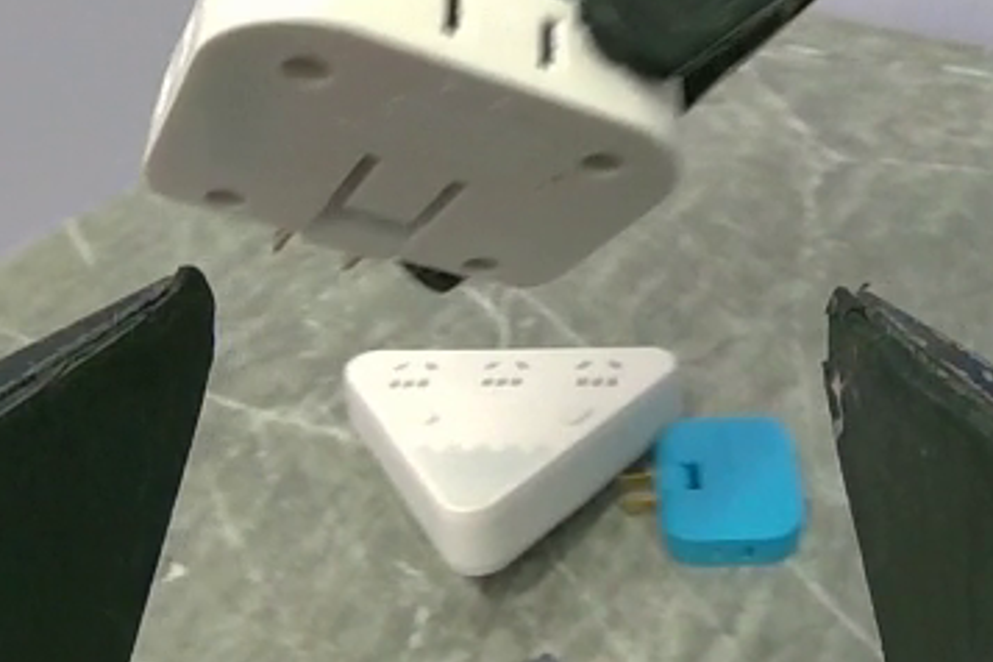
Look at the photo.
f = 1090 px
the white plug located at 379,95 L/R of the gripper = left
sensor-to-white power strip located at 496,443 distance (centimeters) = 43
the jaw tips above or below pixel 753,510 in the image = above
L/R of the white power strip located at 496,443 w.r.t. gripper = left
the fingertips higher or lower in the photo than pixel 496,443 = higher
